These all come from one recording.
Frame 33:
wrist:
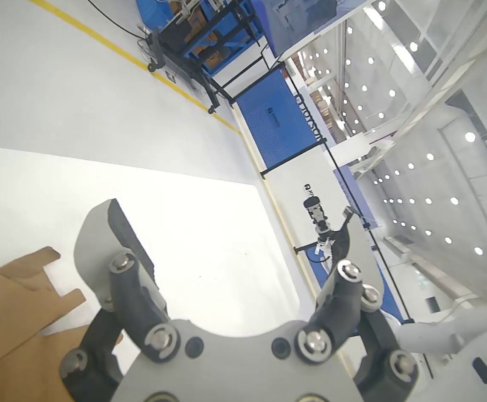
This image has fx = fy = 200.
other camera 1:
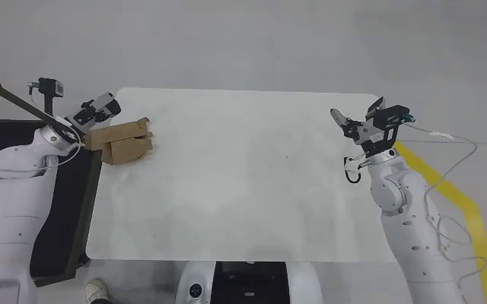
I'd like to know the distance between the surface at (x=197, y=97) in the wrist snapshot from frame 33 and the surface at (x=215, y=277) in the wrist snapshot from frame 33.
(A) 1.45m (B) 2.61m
(B) 2.61m
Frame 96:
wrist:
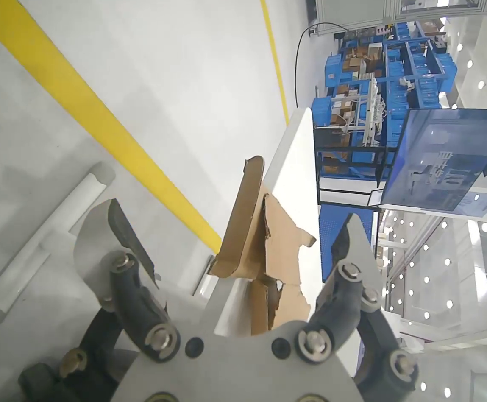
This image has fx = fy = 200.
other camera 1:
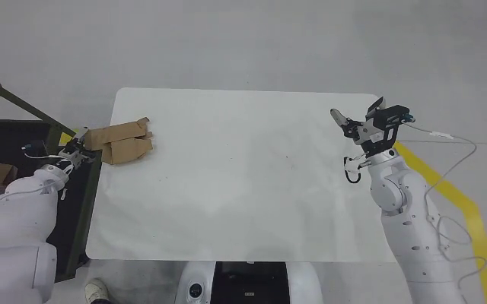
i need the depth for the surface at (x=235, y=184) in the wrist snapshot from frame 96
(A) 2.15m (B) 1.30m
(B) 1.30m
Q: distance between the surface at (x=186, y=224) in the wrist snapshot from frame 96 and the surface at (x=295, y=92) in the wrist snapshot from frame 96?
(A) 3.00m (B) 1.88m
(B) 1.88m
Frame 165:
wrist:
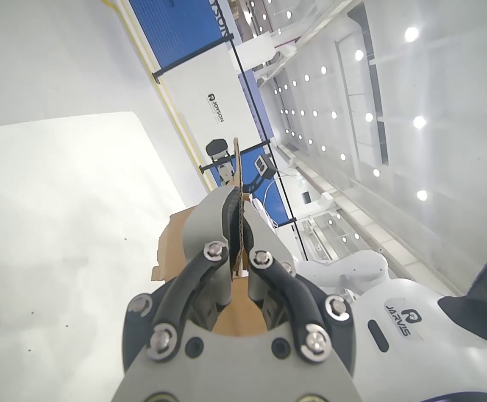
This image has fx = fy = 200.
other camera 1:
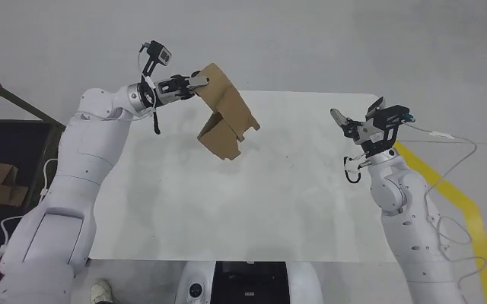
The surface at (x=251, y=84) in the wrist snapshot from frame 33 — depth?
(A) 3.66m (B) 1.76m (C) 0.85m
(A) 3.66m
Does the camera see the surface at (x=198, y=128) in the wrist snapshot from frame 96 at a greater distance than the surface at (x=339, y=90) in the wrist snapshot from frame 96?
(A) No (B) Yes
(A) No
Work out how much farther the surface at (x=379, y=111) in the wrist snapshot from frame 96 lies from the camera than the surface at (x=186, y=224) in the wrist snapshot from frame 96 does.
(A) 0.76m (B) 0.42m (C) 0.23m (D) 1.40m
(D) 1.40m
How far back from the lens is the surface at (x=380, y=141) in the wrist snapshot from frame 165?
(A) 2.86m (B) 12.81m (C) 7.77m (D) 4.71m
(D) 4.71m
